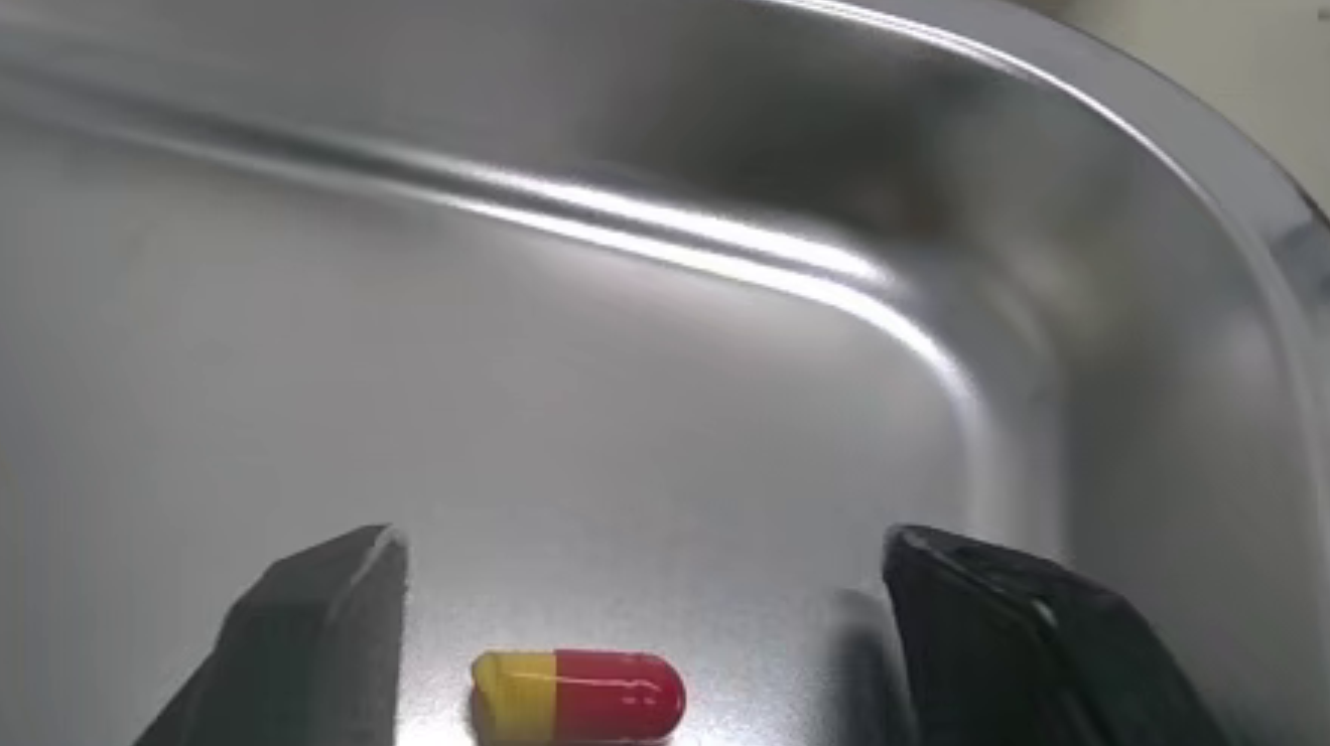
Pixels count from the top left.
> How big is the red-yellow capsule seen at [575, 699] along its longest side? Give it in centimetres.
1.7 cm
